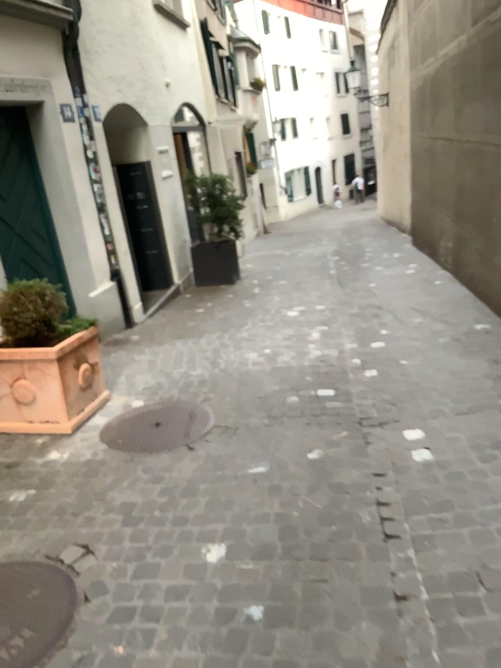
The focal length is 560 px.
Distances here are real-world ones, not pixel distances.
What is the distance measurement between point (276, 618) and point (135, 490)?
3.65ft

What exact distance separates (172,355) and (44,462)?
1.84 m

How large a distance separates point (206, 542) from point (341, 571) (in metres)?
0.57

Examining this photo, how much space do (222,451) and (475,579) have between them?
1476mm

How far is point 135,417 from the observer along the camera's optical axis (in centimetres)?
362

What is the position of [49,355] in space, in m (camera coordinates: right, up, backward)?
(-1.22, -0.14, -3.41)

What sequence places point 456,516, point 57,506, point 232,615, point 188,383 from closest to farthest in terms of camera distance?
point 232,615 → point 456,516 → point 57,506 → point 188,383

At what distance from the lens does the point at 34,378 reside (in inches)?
137

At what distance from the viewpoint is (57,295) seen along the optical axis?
12.2ft

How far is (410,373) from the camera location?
3.84m

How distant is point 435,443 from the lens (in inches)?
112

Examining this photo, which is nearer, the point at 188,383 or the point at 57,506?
the point at 57,506

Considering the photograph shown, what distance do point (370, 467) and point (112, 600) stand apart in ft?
4.33

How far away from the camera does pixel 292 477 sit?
8.91ft

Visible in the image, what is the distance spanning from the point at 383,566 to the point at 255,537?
1.71 feet

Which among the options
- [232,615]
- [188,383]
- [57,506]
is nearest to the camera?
[232,615]

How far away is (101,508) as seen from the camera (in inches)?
104

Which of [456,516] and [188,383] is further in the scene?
[188,383]

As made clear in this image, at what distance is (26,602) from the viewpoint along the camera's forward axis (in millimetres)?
2104

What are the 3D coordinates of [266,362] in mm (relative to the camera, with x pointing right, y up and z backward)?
(116, -243, -4457)

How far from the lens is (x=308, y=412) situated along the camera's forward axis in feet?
11.4

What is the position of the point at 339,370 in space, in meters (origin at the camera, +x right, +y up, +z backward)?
(0.64, -0.28, -4.10)
